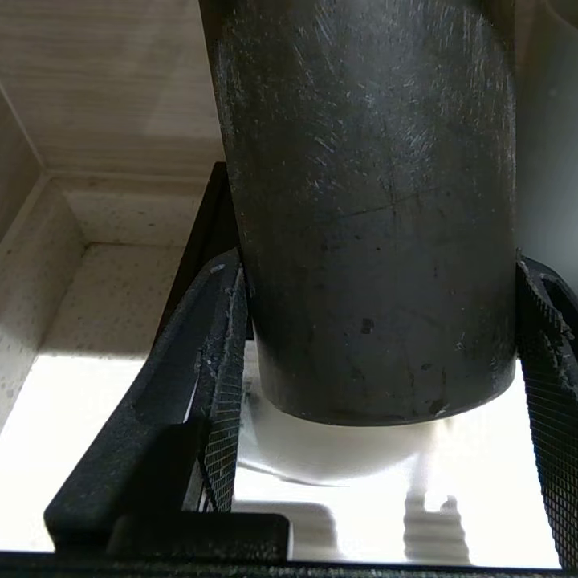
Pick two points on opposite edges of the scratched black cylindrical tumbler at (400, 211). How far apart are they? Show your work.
True size ≈ 5.4 cm
Endpoints: (235, 213), (514, 210)
Apparent size = √((514 − 235)² + (213 − 210)²) = 279 px
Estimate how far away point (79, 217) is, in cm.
30.3
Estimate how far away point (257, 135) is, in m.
0.091
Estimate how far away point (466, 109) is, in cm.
8.7
